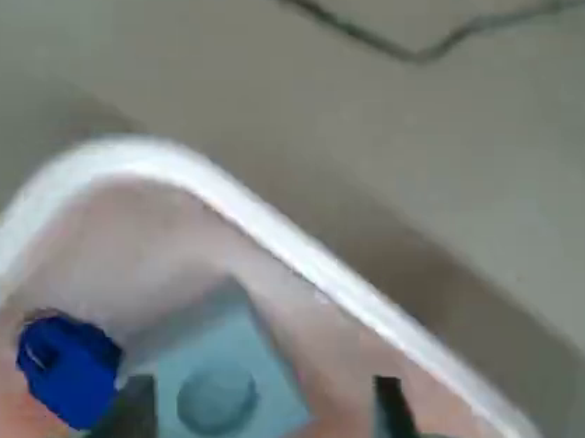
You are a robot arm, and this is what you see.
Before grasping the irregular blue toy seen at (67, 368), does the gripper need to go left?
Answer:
Yes.
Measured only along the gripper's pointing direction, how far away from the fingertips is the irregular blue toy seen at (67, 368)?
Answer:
17.8 cm ahead.
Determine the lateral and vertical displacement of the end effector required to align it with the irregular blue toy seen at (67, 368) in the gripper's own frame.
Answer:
Move 13.9 cm left and 6.6 cm down.
